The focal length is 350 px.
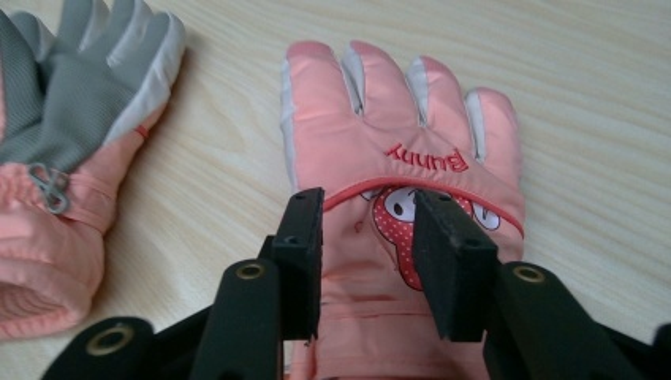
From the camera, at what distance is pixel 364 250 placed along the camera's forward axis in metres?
0.100

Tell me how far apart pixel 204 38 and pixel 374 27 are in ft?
0.385

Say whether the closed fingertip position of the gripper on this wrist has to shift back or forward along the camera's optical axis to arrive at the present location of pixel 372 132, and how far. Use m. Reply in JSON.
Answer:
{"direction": "forward", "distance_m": 0.022}

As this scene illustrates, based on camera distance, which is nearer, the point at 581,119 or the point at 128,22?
the point at 581,119

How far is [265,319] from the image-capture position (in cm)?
5.5

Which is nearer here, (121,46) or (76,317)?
(76,317)

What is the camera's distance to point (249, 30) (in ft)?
0.775

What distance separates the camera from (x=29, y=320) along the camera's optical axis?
0.153m

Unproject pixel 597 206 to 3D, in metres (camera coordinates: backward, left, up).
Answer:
(-0.153, -0.118, -0.008)

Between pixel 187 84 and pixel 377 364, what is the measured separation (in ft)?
0.676

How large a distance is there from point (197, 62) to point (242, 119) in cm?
6.4

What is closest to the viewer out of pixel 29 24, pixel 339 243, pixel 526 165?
pixel 339 243

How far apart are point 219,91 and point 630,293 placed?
0.760 feet

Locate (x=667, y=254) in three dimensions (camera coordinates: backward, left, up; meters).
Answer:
(-0.141, -0.137, -0.027)

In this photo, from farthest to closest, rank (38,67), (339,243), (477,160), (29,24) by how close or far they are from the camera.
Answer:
(29,24), (38,67), (477,160), (339,243)

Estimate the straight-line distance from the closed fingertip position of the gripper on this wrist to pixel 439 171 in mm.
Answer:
31

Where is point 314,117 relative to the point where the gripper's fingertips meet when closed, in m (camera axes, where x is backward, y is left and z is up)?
(-0.024, 0.017, 0.035)

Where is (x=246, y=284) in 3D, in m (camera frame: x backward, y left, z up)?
(-0.063, 0.016, -0.017)

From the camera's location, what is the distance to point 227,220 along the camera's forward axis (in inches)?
6.93

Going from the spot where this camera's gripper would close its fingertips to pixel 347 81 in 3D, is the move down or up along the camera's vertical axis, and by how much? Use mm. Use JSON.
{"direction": "up", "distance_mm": 54}

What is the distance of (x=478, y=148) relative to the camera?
14.9 cm

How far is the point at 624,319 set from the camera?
13.4cm

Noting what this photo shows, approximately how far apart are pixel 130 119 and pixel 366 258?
162mm

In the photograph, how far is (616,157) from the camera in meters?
0.162

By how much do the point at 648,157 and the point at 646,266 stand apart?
0.054 metres

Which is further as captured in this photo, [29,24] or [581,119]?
[29,24]

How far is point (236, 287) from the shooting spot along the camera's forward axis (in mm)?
62
